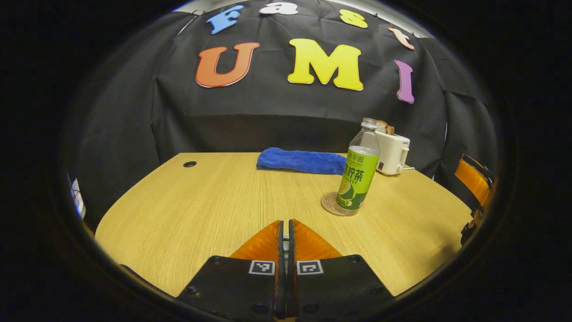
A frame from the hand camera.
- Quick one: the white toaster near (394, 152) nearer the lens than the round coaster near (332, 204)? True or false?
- false
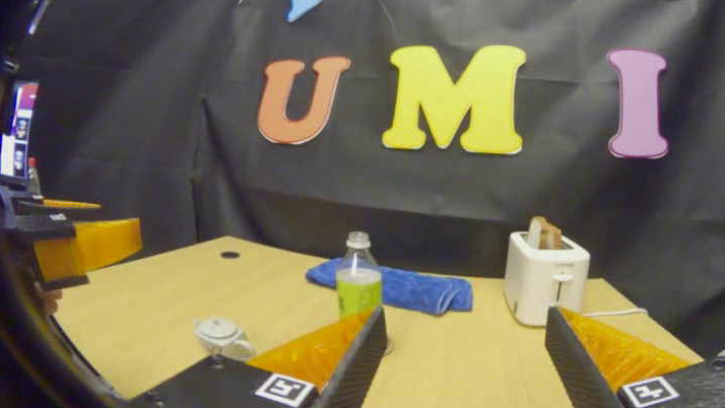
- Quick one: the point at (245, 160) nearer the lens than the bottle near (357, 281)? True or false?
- false
